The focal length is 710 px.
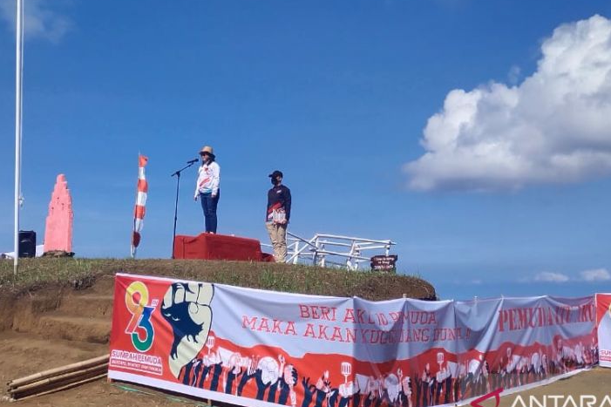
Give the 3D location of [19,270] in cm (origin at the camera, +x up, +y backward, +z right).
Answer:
(-158, -1670, -673)

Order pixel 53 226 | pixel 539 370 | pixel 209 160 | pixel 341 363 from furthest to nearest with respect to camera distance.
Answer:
pixel 53 226
pixel 209 160
pixel 539 370
pixel 341 363

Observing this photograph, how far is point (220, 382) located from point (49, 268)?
7.85 meters

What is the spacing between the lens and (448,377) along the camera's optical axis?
10.9 m

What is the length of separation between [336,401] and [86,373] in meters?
4.56

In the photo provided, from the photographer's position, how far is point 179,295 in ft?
35.9

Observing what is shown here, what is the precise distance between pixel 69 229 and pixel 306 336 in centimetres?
1266

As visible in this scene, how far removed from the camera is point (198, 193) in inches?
655

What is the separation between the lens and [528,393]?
12.6 m

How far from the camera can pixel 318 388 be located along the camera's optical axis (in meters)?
9.36

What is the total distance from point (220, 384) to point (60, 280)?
6459mm

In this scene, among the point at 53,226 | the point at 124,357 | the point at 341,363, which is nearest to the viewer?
the point at 341,363

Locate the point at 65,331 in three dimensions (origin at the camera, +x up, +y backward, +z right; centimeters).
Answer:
(-243, -1344, -454)

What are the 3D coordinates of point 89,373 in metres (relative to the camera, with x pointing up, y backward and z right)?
(-2.76, -11.49, -3.50)

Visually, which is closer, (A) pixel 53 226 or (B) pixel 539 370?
(B) pixel 539 370

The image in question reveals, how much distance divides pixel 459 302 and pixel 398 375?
2063mm

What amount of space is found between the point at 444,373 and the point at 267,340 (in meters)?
2.91

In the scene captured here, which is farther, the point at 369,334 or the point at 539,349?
the point at 539,349

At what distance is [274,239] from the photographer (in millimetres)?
16326

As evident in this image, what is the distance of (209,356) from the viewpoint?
411 inches

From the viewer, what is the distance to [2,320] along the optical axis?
14.8 m

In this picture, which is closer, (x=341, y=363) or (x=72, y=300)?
(x=341, y=363)

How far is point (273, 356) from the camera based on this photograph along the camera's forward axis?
32.2 ft
